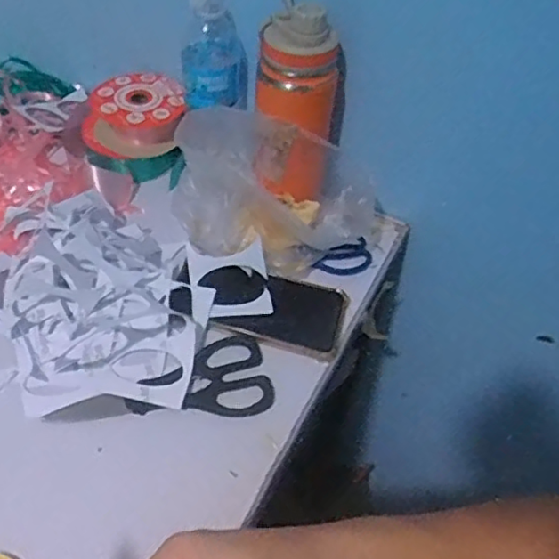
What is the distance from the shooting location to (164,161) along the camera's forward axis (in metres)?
0.697

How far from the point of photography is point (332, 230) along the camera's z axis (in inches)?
23.40

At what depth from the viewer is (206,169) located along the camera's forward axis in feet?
1.965

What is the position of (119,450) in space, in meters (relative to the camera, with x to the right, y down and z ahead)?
(-0.131, 0.140, 0.498)

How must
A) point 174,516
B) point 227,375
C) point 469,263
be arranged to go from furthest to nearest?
1. point 469,263
2. point 227,375
3. point 174,516

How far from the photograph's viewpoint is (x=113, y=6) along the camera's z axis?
2.295 ft

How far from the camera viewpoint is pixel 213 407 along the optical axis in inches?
20.82

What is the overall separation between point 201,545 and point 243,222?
36.1 centimetres

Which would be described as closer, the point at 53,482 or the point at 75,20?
the point at 53,482

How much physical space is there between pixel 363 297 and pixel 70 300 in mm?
289

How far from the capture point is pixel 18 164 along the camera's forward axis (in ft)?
2.310

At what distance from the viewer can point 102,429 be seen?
50.8cm

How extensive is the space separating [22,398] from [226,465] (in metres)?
0.186

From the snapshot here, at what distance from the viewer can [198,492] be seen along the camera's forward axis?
0.484m

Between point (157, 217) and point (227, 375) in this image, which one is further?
point (157, 217)

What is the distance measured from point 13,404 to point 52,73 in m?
0.516

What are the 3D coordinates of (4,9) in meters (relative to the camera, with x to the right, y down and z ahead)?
(-0.384, -0.378, 0.800)

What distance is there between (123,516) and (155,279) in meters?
0.223

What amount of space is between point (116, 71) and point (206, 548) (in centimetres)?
63.2

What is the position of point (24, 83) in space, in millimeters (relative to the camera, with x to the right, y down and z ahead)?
(-356, -274, 806)

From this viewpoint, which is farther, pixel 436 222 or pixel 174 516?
pixel 436 222

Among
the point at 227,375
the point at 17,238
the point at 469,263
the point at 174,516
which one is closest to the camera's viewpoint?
the point at 174,516

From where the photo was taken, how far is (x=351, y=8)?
522 millimetres
